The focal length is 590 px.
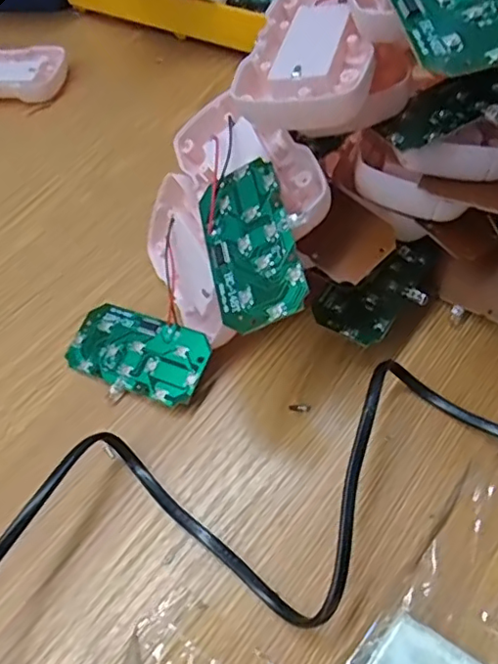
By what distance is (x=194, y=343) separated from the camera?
0.278m

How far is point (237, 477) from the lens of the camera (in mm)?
254

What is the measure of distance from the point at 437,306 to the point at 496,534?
112 millimetres

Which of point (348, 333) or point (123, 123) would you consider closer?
point (348, 333)

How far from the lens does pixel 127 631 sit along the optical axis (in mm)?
222

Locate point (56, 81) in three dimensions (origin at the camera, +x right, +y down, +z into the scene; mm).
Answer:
(-146, -190, 442)

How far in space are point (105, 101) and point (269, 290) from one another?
27.7cm

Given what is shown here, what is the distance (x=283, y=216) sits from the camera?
0.233 meters

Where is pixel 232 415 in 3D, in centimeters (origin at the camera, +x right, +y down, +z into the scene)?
(-0.8, 3.8, 27.1)

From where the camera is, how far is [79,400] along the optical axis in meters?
0.283

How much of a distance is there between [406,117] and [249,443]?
0.511 feet

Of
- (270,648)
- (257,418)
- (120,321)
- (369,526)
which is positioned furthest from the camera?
(120,321)

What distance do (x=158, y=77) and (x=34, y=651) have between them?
1.233 ft

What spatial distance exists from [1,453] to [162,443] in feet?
0.242

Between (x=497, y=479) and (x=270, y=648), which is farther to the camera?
(x=497, y=479)

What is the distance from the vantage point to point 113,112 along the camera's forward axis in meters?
0.417

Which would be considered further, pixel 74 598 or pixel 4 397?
pixel 4 397

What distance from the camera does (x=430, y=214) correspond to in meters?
0.252

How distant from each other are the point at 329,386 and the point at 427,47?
0.147 metres

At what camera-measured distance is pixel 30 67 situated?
1.445 feet

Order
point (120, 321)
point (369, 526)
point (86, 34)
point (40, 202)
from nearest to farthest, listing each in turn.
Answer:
point (369, 526) → point (120, 321) → point (40, 202) → point (86, 34)

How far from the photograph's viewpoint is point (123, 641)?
8.64 inches

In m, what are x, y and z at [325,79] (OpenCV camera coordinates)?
(0.030, -0.098, 0.223)
